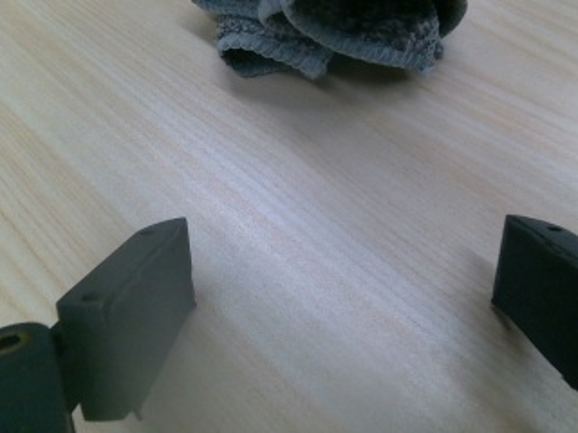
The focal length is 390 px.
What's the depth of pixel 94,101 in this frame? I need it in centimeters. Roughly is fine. 14 cm
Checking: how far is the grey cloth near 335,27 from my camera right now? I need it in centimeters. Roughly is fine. 11 cm
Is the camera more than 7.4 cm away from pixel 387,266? yes
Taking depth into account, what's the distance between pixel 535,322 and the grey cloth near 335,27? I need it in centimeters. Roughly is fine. 9 cm
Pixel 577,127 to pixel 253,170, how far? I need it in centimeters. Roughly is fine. 11 cm
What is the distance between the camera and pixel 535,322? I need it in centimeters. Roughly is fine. 7 cm
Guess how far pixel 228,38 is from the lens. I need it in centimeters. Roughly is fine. 13 cm
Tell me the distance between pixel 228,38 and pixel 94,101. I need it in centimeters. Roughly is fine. 5 cm
